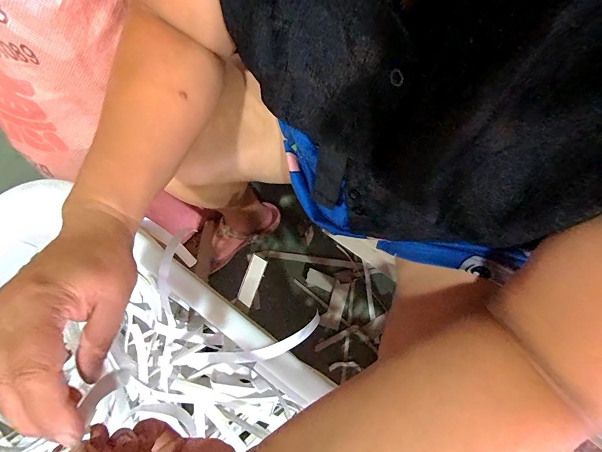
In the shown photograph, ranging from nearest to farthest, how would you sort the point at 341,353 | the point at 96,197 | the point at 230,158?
the point at 96,197 < the point at 230,158 < the point at 341,353

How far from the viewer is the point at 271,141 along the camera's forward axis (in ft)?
1.308

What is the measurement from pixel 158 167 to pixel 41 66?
0.271 metres

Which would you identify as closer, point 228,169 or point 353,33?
point 353,33

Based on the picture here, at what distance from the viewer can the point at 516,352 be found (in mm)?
190

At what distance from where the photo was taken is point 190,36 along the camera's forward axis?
28.2 cm

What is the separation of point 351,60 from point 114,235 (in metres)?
0.213

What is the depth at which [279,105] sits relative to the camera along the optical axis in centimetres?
28.7

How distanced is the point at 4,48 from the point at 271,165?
342 millimetres

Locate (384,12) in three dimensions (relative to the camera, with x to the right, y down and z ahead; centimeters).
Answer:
(5.2, -13.3, 19.9)

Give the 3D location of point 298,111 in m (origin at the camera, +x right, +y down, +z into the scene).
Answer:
(-0.002, -0.100, 0.280)

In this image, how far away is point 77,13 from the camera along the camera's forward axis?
14.25 inches

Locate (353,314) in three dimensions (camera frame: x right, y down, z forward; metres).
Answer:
(0.114, 0.195, 0.700)

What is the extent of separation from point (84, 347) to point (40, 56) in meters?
0.363

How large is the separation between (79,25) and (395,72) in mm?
375

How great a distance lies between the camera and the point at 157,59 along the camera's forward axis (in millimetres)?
273

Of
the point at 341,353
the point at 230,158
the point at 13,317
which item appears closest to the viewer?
the point at 13,317

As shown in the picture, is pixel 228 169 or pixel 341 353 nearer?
pixel 228 169

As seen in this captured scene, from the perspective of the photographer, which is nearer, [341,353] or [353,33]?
[353,33]

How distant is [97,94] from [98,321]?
1.155ft

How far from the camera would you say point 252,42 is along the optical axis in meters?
0.248

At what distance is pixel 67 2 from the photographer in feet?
1.159

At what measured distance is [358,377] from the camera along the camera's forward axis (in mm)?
224
